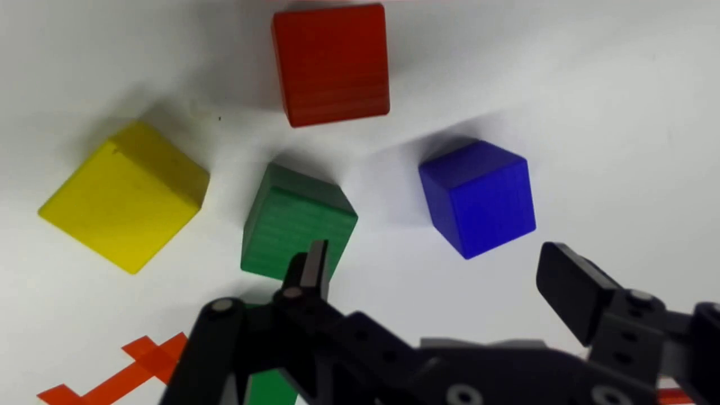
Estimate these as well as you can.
Wedging a spacer between the yellow cube at <120, 206> and the blue cube at <491, 206>, should it be placed just right or left of the yellow cube at <120, 206> in the image?
right
After rotating the image 180 degrees, is the red cube at <337, 64> on the left or right of the yellow cube at <120, 206>?
left
With a gradient filter shading the lower part of the frame, which of the red cube at <337, 64> or the yellow cube at <120, 206> receives heavier shading?
the yellow cube
If the blue cube at <491, 206> and the red cube at <337, 64> swapped places, would the blue cube at <491, 206> end up farther left in the picture?
yes
